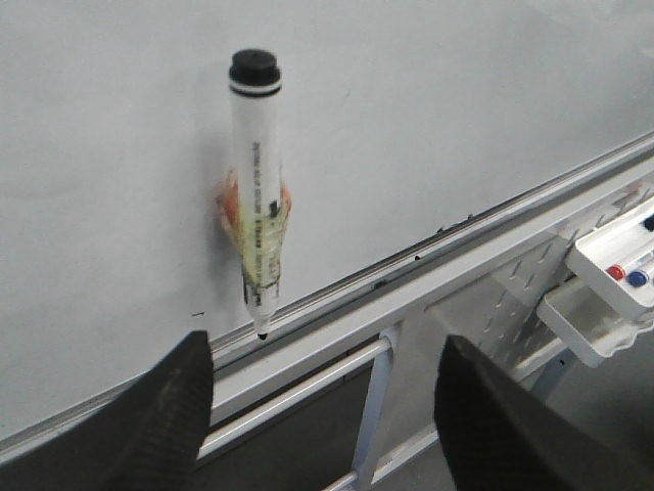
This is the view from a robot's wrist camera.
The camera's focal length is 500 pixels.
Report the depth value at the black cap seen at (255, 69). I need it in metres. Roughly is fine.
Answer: Depth: 0.14 m.
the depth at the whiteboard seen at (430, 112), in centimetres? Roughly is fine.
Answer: Estimated at 23 cm.
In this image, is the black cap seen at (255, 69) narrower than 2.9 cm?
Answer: Yes
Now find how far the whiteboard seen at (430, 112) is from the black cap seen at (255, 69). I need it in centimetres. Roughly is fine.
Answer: 11 cm or so.
